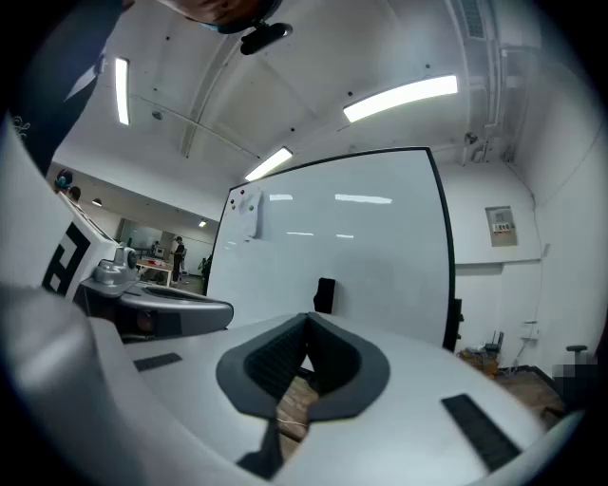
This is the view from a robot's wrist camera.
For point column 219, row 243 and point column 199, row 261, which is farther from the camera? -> Point column 199, row 261
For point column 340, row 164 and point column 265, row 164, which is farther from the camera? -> Point column 265, row 164
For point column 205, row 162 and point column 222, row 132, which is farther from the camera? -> Point column 205, row 162
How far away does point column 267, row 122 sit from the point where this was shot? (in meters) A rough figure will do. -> 1.9 m
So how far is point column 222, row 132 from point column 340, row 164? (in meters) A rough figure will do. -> 2.8 m
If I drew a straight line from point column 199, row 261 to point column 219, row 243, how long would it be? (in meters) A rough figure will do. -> 5.0 m
